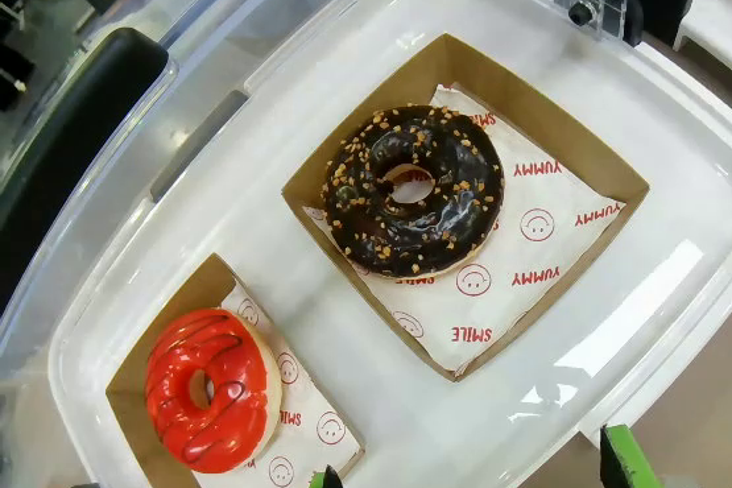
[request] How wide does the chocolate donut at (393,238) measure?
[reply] ~9.0 centimeters
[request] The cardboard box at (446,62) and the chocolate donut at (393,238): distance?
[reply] ~11.1 centimeters
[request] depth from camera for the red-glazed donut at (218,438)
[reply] ~23.5 centimeters
